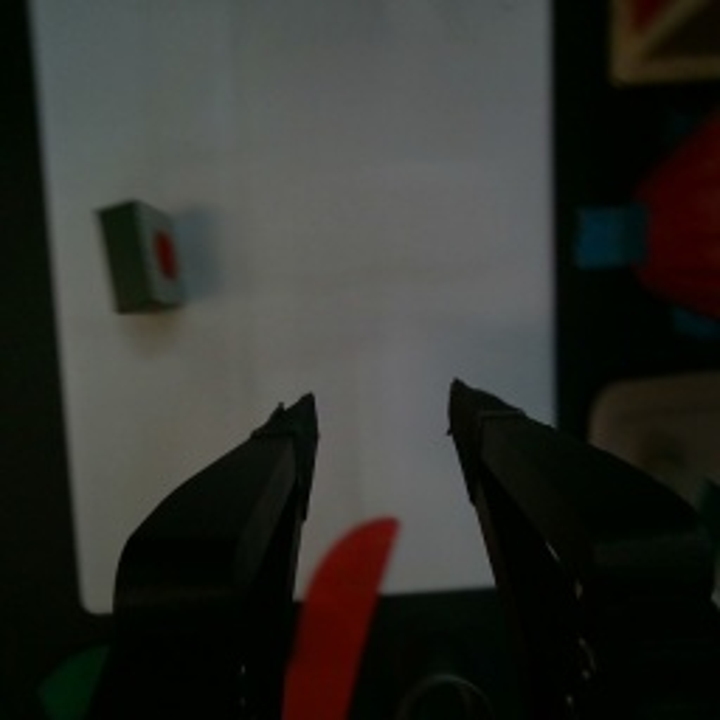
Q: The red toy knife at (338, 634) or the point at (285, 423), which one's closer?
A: The point at (285, 423) is closer.
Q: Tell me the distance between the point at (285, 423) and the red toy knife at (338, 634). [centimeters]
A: It's about 16.8 cm.
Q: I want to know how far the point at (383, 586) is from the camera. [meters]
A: Close to 0.249 m.
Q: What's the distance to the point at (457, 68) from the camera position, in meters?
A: Depth: 0.233 m.
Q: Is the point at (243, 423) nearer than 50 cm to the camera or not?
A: yes
